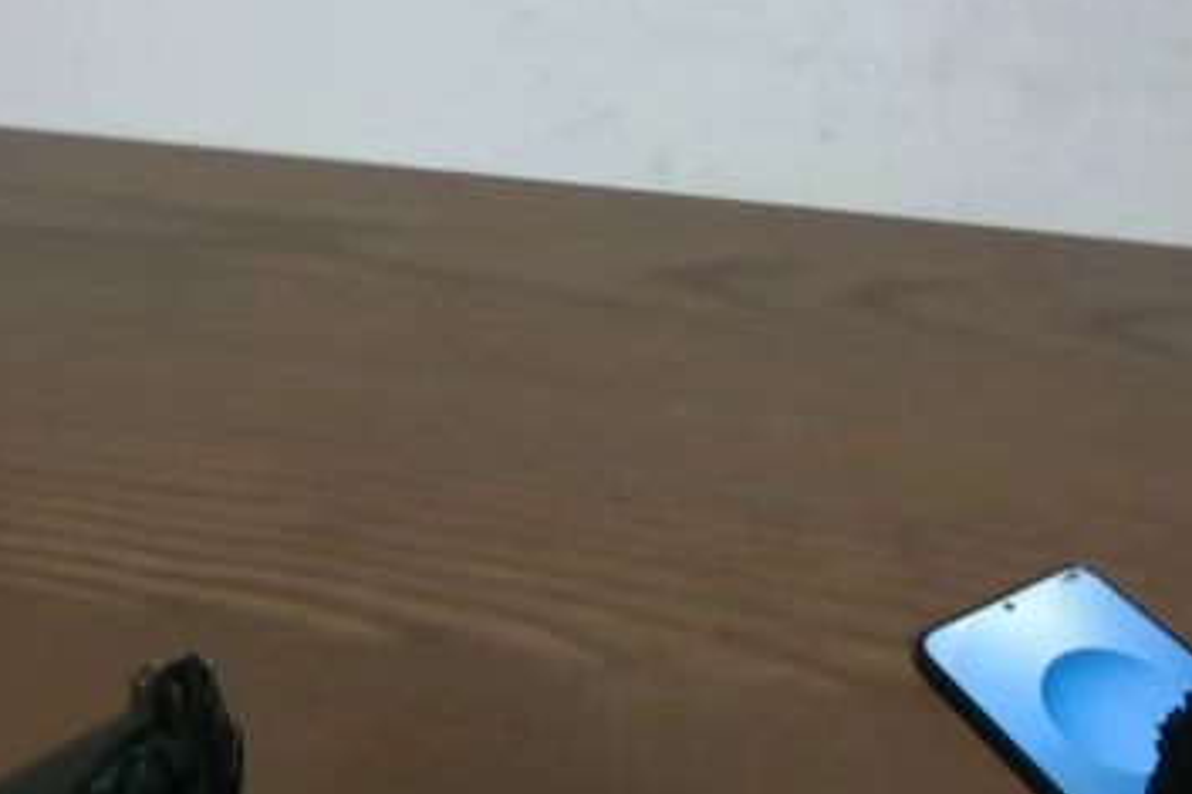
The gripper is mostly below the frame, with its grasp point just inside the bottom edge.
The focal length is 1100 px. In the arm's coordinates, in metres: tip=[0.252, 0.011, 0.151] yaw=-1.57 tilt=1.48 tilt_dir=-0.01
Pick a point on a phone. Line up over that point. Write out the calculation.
Phone: at (1065, 674)
Where the gripper would land: below the image
Offset right in the image ≈ 0.120 m
Offset up in the image ≈ 0.162 m
Image right, in the arm's axes = (cos(yaw), sin(yaw)) = (cos(-1.57), sin(-1.57)) = (0.001, -1.000)
Image up, in the arm's axes = (-sin(yaw), cos(yaw)) = (1.000, 0.001)
Move = offset right × image right + offset up × image up = 0.120 × (0.001, -1.000) + 0.162 × (1.000, 0.001) = (0.162, -0.120) m
New position = tip + move = (0.252, 0.011) + (0.162, -0.120) = (0.414, -0.109) m
Length of the move = √(0.162² + (-0.120)²) = 0.202 m
Lined up to begin with (within 0.02 m)? 0.202 ≥ 0.02, so no
